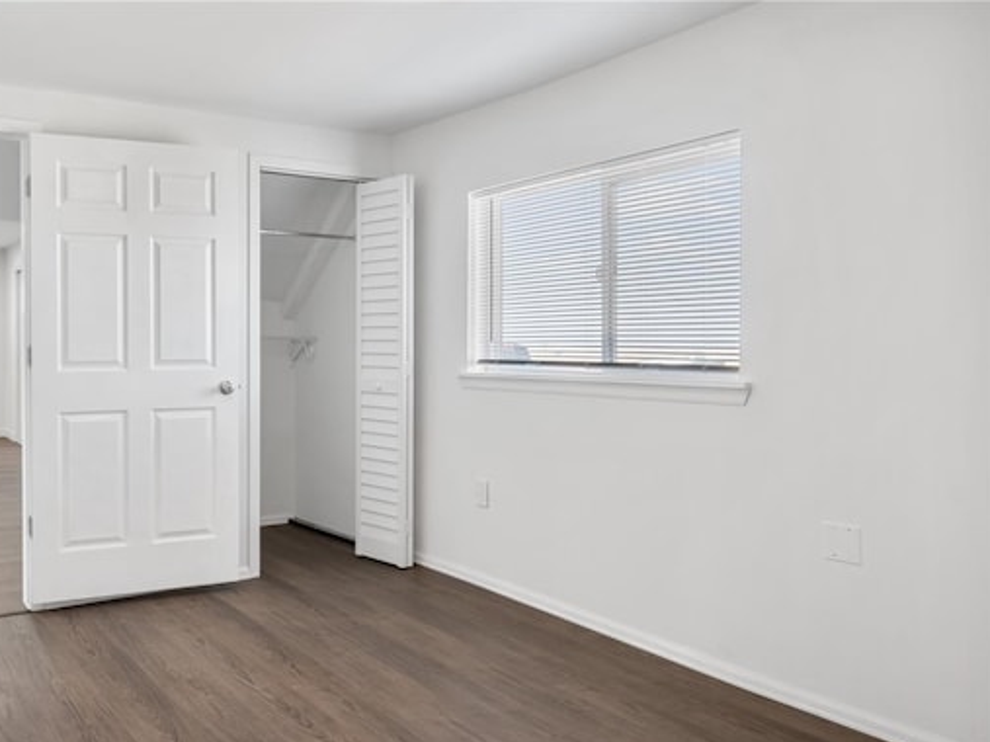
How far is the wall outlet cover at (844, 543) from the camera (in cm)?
268.6
